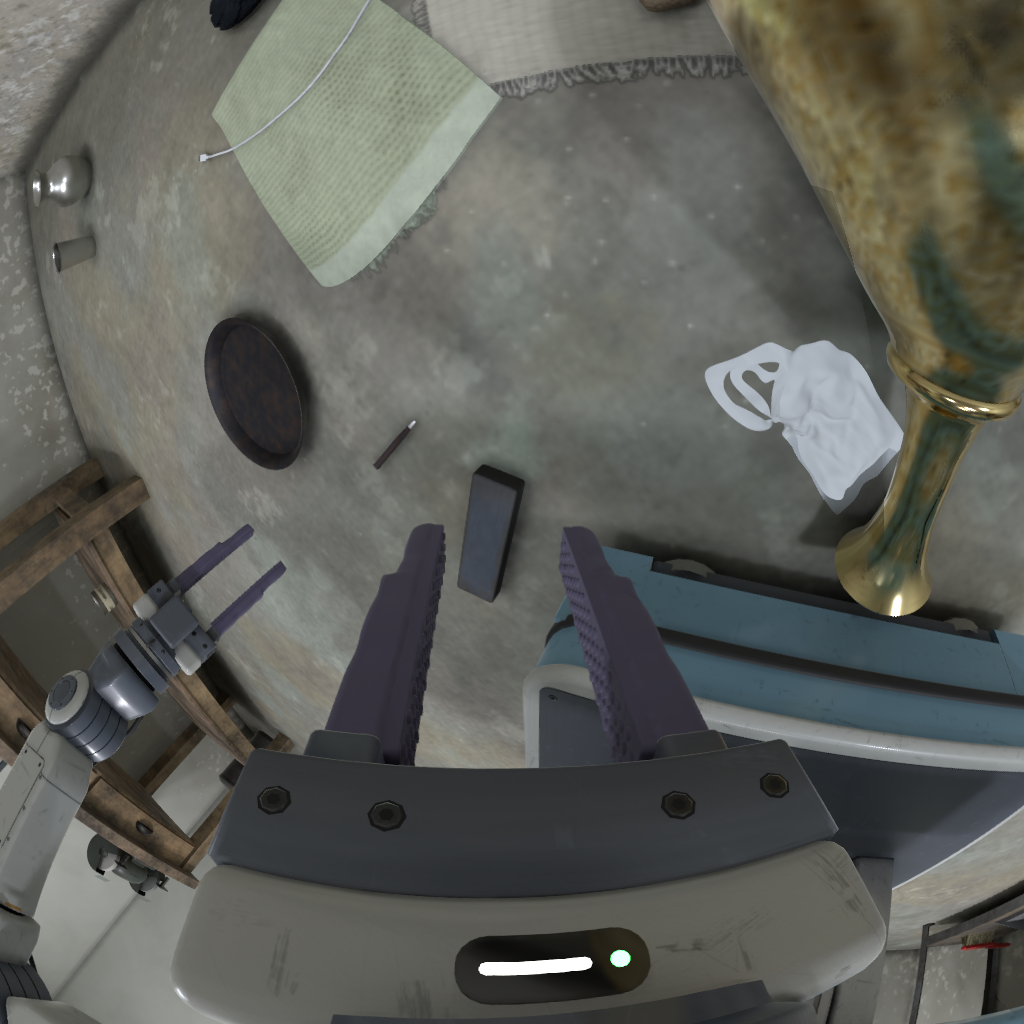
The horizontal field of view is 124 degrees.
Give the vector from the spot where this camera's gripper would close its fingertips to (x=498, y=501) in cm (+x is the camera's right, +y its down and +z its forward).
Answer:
(-1.2, -2.4, 35.8)

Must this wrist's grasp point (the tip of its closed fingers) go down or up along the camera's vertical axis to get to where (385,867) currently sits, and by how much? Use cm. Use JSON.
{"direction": "down", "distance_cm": 2.8}

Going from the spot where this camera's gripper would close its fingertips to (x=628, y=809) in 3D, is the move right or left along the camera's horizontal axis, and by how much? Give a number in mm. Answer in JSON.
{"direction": "right", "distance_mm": 18}

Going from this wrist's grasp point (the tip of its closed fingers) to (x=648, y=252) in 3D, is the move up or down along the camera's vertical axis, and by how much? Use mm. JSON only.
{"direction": "up", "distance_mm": 232}

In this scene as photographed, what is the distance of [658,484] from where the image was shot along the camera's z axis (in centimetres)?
46.3

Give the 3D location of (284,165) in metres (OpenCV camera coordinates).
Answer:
(-0.270, -0.412, 0.412)

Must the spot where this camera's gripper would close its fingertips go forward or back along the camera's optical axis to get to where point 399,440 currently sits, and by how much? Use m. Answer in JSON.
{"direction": "forward", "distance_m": 0.400}

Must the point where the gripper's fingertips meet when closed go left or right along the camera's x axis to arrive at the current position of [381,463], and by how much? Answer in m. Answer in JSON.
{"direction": "left", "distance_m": 0.167}

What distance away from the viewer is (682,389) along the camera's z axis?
0.402 meters

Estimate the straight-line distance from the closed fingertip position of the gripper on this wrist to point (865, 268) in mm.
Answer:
240

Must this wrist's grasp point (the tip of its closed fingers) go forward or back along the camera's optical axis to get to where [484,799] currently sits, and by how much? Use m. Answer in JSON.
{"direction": "back", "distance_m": 0.116}

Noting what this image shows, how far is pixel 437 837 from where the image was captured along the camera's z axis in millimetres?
46

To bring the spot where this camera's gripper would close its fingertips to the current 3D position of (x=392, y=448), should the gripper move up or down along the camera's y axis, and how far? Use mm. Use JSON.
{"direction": "up", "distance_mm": 92}

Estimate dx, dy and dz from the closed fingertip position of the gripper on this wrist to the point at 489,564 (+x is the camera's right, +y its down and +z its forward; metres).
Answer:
(-0.025, 0.053, 0.418)

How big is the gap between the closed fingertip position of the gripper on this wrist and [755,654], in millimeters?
274

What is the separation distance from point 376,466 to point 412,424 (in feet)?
0.312

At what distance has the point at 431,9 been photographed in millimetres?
266

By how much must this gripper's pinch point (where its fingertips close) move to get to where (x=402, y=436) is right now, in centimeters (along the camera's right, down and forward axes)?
(-13.0, -10.4, 39.5)
